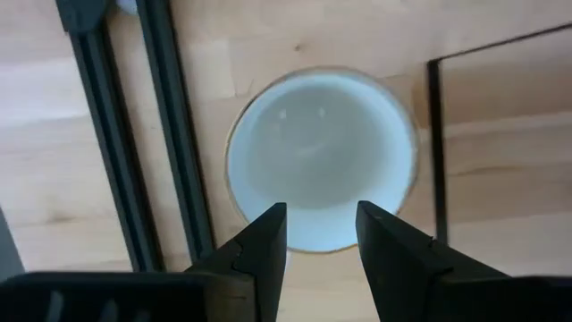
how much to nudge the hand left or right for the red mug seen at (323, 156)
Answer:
right by 1.8 cm
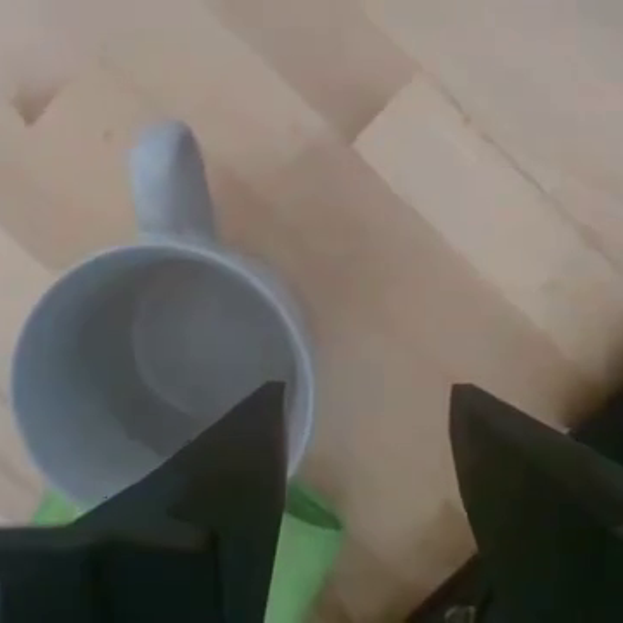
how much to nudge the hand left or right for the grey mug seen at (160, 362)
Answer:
left by 8.5 cm
